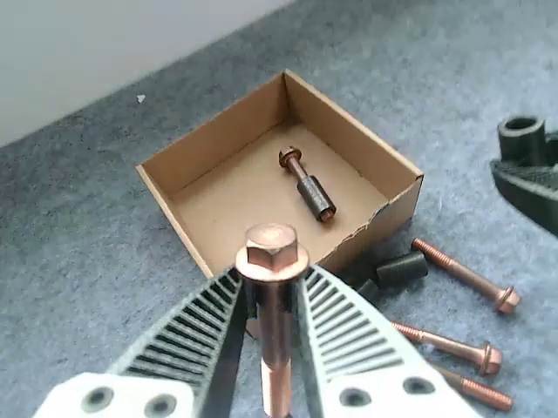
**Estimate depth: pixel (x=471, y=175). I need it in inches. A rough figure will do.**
12 inches

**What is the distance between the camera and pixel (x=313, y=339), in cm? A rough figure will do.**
9 centimeters

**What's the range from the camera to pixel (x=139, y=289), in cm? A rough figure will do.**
31 centimeters

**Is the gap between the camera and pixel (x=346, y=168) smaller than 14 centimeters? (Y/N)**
N

